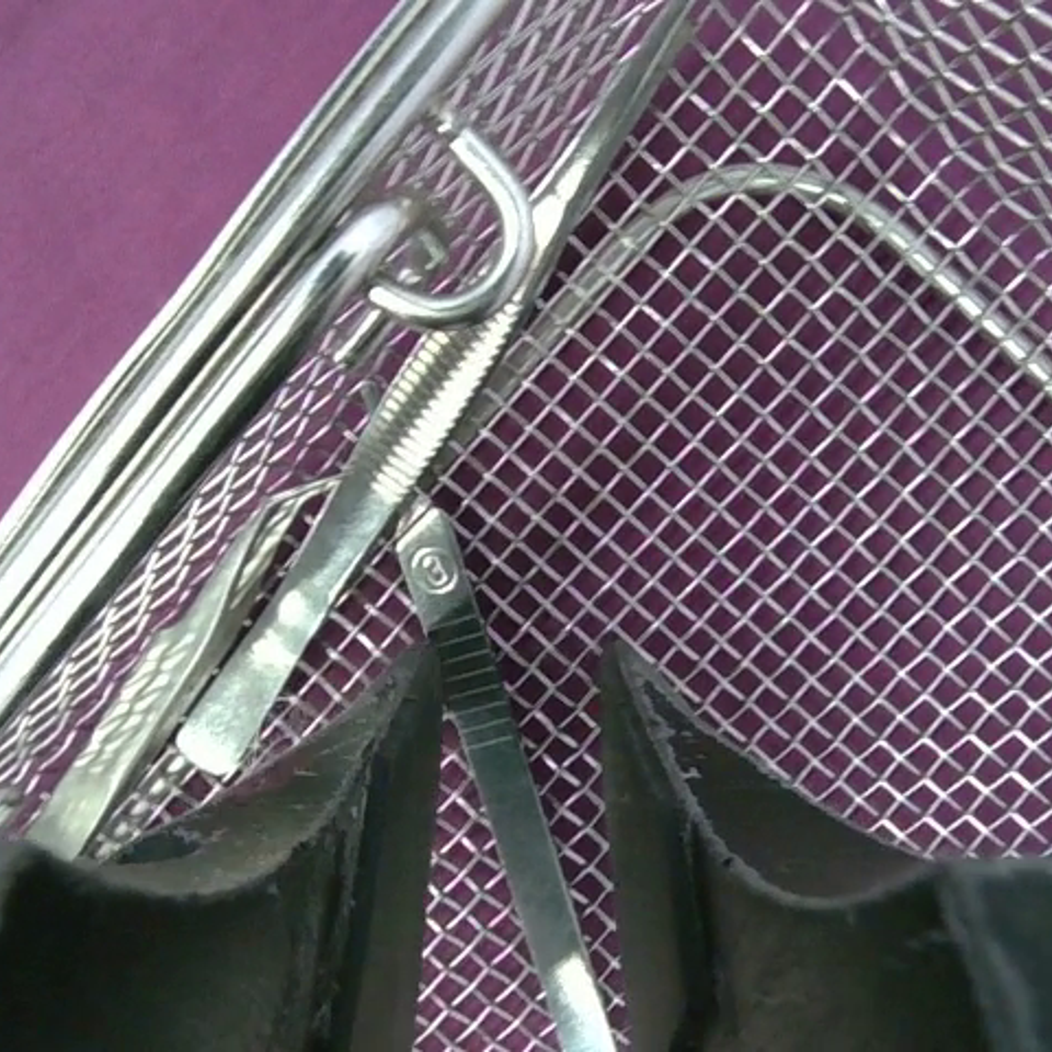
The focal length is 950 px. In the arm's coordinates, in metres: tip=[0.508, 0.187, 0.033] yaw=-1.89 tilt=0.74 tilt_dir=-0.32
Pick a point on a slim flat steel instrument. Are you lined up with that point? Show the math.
Slim flat steel instrument: pixel (476, 724)
Going straight down, the gripper lands at: (521, 654)
Error right in the picture ≈ -0.008 m
Error up in the picture ≈ -0.011 m
Picture right, in the arm's axes = (cos(yaw), sin(yaw)) = (cos(-1.89), sin(-1.89)) = (-0.314, -0.949)
Picture up, in the arm's axes = (-sin(yaw), cos(yaw)) = (0.949, -0.314)
Move = error right * picture right + error up * picture up = -0.008 * (-0.314, -0.949) + (-0.011) * (0.949, -0.314) = (-0.008, 0.011) m
Goal = tip + move = (0.508, 0.187) + (-0.008, 0.011) = (0.500, 0.198) m
Length of the move = sqrt((-0.008)^2 + 0.011^2) = 0.014 m
Lined up (within 0.02 m)? 0.014 < 0.02, so yes
